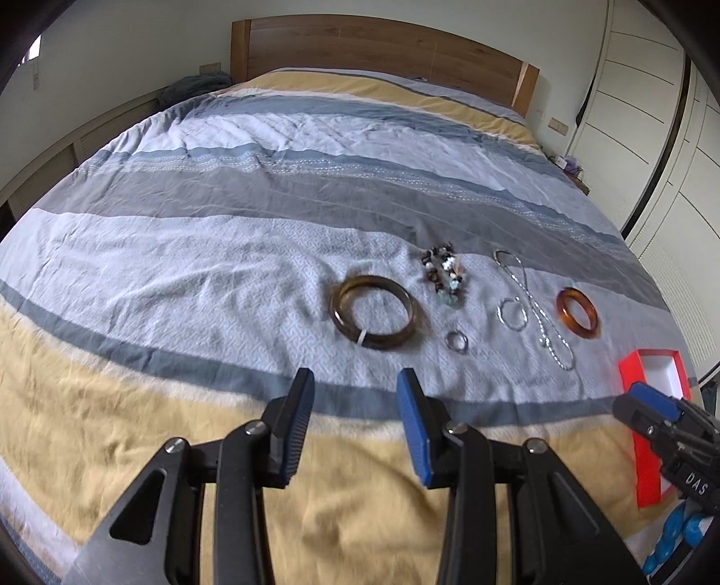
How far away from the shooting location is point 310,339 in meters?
0.203

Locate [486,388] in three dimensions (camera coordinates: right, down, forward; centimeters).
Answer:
(10.7, 7.0, 20.2)

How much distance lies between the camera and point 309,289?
0.771 ft

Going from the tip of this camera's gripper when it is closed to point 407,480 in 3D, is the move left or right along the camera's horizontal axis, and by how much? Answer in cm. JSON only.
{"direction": "right", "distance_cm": 3.3}

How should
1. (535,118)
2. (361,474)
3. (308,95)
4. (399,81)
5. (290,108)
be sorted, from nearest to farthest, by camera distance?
(361,474) < (290,108) < (308,95) < (399,81) < (535,118)

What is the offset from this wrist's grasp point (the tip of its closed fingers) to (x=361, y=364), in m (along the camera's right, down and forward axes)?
(0.004, 0.010, 0.067)

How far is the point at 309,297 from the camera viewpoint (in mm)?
229

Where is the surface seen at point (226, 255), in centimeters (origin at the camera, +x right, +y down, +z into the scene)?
(-12.8, -4.7, 24.8)

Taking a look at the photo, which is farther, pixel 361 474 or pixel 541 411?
pixel 541 411

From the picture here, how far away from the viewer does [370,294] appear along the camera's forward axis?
246 millimetres

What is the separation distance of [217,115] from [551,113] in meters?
1.973

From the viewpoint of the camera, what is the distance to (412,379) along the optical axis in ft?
0.368

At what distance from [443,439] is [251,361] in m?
0.150

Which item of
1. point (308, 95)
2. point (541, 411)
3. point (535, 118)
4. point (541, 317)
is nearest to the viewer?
point (541, 411)

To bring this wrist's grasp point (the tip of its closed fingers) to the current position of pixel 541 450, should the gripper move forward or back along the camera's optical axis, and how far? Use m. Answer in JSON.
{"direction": "back", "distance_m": 0.067}

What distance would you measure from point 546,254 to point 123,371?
1.712 feet

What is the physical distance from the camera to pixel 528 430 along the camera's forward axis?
0.181 metres

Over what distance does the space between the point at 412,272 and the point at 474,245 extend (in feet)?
0.369

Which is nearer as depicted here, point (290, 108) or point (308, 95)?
point (290, 108)

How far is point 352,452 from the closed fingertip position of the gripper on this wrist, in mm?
64

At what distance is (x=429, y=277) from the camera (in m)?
0.271

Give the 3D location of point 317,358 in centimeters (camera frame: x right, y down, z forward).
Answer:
(-2.8, 4.0, 19.5)

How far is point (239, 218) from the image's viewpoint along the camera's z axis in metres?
0.290

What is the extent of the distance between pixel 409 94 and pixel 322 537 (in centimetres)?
139.4

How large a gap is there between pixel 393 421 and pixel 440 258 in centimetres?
18.9

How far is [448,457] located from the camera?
7.1 centimetres
